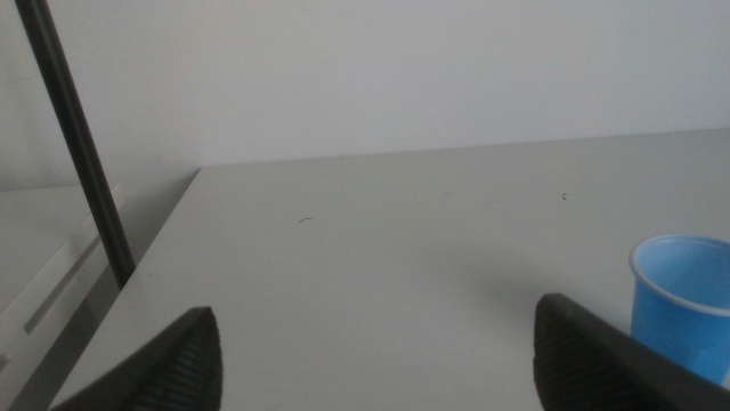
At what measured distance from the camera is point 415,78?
0.609 m

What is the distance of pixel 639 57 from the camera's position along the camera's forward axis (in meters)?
0.593

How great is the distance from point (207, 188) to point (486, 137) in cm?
34.6

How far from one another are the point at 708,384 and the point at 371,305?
32.2cm

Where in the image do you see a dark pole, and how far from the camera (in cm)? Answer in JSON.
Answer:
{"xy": [79, 148], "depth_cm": 42.0}

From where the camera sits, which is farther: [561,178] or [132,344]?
[561,178]

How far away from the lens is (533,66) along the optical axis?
60.1 centimetres

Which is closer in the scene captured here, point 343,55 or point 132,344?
point 132,344

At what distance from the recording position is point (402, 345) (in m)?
0.352

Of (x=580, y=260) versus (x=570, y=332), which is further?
(x=580, y=260)

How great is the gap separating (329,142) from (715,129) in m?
0.482

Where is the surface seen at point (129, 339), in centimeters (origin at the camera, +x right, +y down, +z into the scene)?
(-17.3, 9.9, 38.3)

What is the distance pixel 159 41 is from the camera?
58.7 centimetres

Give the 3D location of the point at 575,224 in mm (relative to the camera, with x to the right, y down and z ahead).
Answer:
(196, 17, 481)

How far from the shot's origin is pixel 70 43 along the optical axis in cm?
58.7

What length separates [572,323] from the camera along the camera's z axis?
100mm

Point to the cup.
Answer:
[684, 299]

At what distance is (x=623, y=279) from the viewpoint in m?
0.402

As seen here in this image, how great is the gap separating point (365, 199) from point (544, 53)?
0.266m
